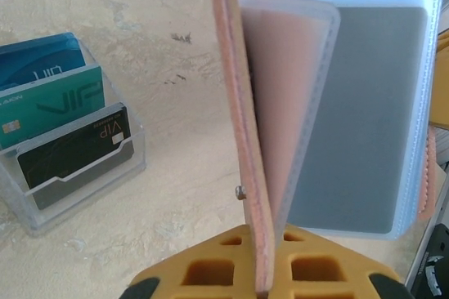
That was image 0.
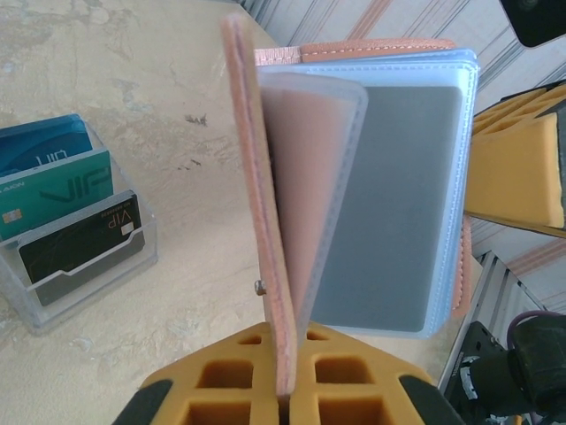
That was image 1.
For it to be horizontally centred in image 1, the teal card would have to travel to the right.
